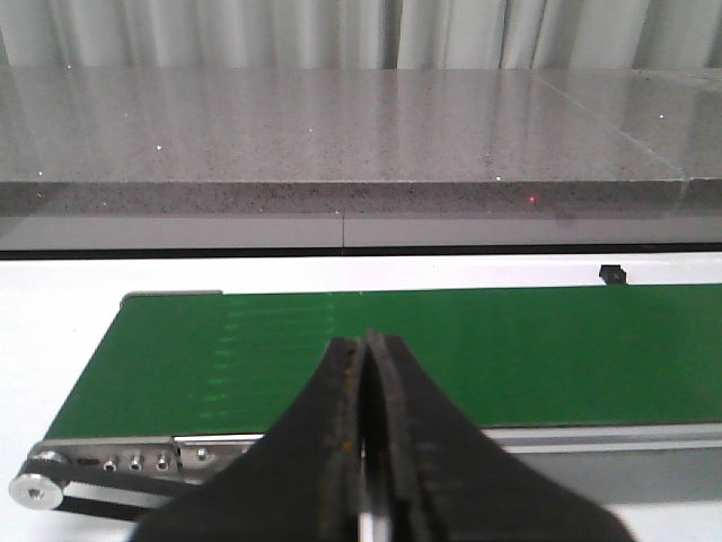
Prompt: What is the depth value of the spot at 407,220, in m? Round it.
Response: 0.63 m

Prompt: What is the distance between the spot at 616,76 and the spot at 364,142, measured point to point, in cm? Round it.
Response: 67 cm

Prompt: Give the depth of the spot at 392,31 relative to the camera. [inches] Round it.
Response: 45 in

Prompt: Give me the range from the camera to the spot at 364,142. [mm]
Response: 709 mm

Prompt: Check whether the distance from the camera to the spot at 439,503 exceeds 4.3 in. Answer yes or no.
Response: No

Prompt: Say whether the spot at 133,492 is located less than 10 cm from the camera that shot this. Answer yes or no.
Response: No

